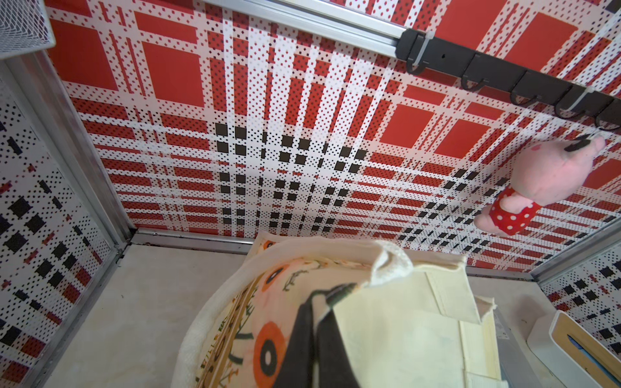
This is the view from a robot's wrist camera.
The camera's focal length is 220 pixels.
> Please report the distance between the lens and point (155, 347). Tell me briefly.
Depth: 36.3cm.
> Tell me the distance between the camera and point (124, 185). Tell me briefly.
That's 42.4cm.
> Which is closer to where the photo was taken from, point (106, 67) or point (117, 244)? Tell me briefly.
That's point (106, 67).
> Check whether the distance from the camera to point (89, 312) is below 18cm.
no
> How far back from the lens is point (544, 167)? Tell me briefly.
34.9cm, roughly.
> how far away is point (126, 142) from the camera in this shot
Tell me briefly.
Maybe 36.5cm.
> Distance from point (117, 244) to point (89, 312)? Tell me briefly.
It's about 14.0cm.
